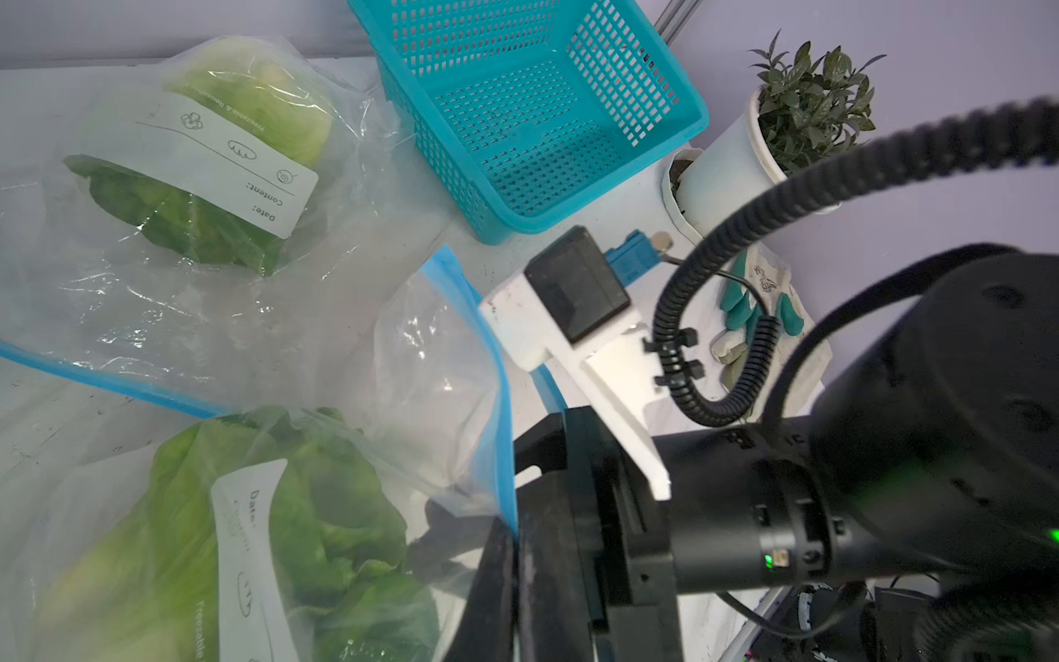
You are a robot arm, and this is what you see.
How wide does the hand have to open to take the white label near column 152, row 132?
2 in
